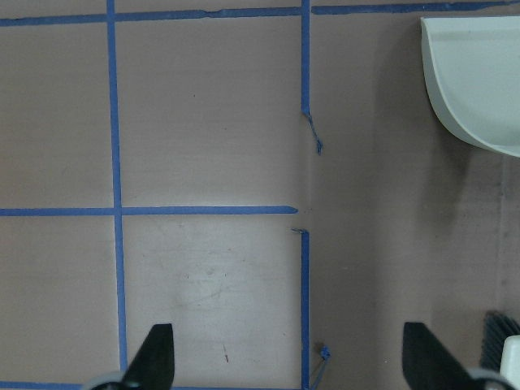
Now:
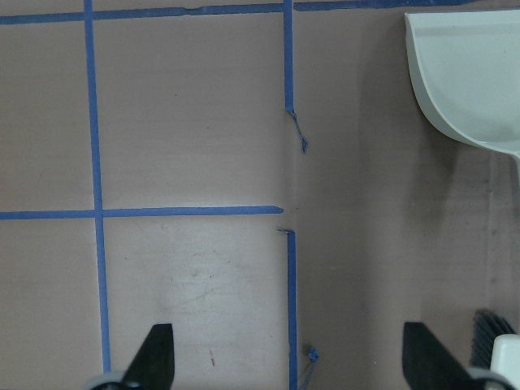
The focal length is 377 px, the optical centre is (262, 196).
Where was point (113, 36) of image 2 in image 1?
[134, 38]
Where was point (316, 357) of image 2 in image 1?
[328, 355]
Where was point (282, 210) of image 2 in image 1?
[296, 211]
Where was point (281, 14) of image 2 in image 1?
[299, 17]
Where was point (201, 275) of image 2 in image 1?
[216, 272]
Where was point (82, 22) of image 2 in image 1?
[105, 23]
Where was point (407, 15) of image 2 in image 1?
[423, 19]
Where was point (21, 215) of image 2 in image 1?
[42, 212]
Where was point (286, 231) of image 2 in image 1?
[300, 231]
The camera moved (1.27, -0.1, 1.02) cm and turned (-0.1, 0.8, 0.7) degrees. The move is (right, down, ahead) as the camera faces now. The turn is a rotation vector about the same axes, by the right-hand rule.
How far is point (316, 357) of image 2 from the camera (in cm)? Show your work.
Match in image 1: (328, 355)
Lens distortion: small
Corrected for the turn = (328, 355) rotated by (0.1, -0.8, -0.7) degrees = (324, 353)
Shift in x = 324 − 316 = 8 px, too small to triangulate
Depth by eye ≈ 47.4 cm
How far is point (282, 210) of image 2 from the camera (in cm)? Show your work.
Match in image 1: (296, 211)
Lens distortion: small
Corrected for the turn = (296, 211) rotated by (0.1, -0.8, -0.7) degrees = (291, 210)
Shift in x = 291 − 282 = 9 px, too small to triangulate
Depth by eye ≈ 46.4 cm
